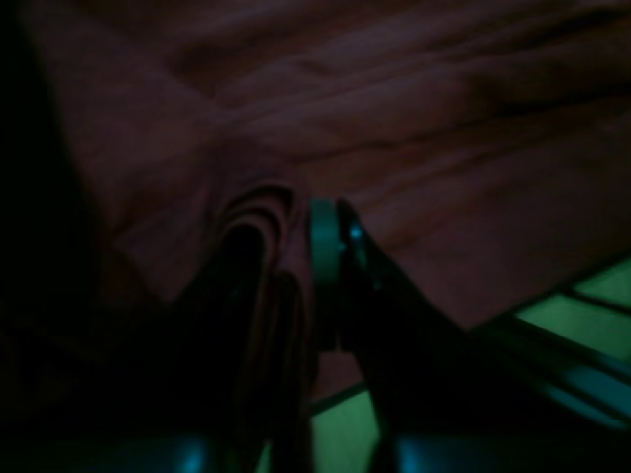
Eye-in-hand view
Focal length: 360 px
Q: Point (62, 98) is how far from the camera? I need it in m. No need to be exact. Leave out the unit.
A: 0.12
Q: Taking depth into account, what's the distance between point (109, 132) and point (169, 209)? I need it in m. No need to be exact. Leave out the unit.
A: 0.04
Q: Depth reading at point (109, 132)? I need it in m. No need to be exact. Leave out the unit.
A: 0.13
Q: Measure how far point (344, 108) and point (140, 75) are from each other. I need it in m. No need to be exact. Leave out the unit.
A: 0.08
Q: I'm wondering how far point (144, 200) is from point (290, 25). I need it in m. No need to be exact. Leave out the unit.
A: 0.09
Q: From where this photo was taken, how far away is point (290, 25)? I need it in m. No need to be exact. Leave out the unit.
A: 0.15
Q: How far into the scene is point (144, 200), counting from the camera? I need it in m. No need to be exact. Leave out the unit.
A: 0.13
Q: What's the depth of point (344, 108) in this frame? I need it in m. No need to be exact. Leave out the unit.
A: 0.16
